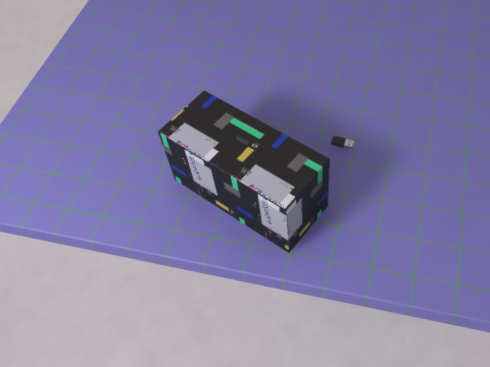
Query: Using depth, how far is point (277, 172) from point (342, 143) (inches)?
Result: 7.1
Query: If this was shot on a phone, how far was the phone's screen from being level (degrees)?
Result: 36
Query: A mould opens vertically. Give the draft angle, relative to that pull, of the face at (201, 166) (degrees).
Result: 0
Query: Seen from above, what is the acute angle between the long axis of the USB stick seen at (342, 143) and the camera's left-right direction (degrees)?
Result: 21
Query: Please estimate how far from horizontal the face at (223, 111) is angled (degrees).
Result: 0
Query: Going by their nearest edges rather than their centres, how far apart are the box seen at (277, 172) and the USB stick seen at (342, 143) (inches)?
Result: 3.6
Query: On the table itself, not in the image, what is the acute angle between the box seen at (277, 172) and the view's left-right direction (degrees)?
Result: 39
